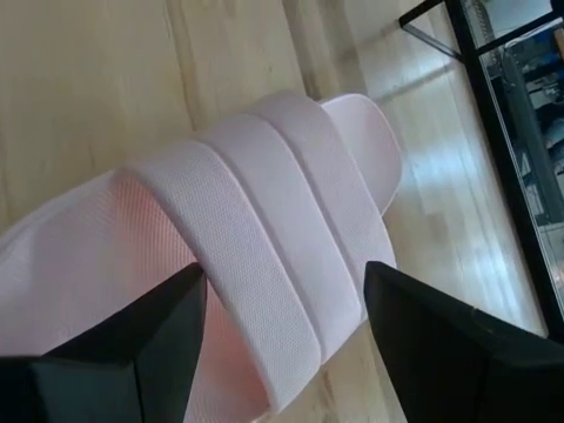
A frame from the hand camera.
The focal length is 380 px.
What's the straight distance from the spot at (334, 276) over to the spot at (516, 47)? (in cm) 358 centimeters
What's the straight distance from the spot at (147, 33) over to the spot at (158, 361)? (in cm) 16 centimeters
What's the straight distance from the spot at (131, 254) over to the spot at (42, 316)? (in cm) 3 centimeters
The spot at (42, 316) is it farther from camera than the spot at (516, 47)? (Y/N) N
Guess how far the spot at (326, 366) is from the lens. (in cm) 20 centimeters
How much distance separates the camera from the spot at (131, 254)? (in cm) 13 centimeters
From the viewpoint of this shot, is the spot at (147, 33) under 7.8 centimeters away? (Y/N) N
